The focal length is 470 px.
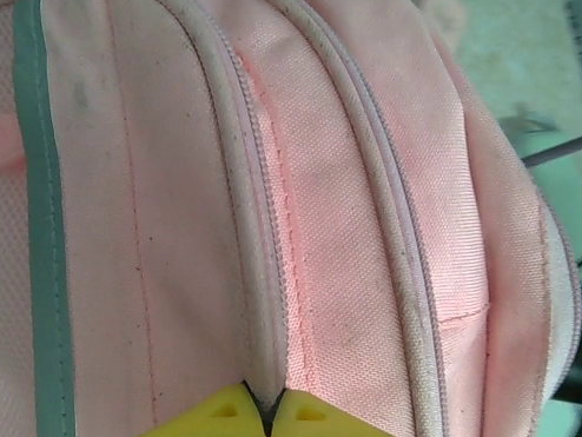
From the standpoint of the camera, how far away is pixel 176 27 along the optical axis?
0.11 metres

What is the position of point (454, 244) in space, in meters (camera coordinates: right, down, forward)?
(0.047, 0.008, 0.136)

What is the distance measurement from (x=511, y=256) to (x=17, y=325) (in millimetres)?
139

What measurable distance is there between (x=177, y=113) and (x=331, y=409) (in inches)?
2.77

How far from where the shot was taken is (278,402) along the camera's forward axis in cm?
8.2

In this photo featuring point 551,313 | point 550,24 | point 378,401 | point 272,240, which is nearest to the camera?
point 272,240

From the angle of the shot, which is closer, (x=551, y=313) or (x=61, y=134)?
(x=61, y=134)

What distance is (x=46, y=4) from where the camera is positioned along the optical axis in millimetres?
116

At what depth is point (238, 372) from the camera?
0.10 meters

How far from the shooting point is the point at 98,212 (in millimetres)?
112

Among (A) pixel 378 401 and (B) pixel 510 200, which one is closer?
(A) pixel 378 401

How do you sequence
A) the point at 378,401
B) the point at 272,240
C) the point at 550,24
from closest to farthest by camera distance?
the point at 272,240 → the point at 378,401 → the point at 550,24

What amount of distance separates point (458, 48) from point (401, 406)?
546 mm

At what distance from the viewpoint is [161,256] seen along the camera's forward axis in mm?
108

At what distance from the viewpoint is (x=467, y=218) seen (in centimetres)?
14.0

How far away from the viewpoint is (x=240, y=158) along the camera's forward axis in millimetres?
96

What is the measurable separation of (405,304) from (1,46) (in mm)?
122

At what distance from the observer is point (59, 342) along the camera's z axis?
0.11 metres

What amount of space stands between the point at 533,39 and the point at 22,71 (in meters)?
0.69

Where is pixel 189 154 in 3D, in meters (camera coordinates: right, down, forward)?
(-0.023, -0.014, 0.104)

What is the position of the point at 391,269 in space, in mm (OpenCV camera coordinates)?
(25, 13, 118)

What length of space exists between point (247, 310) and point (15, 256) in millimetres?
64
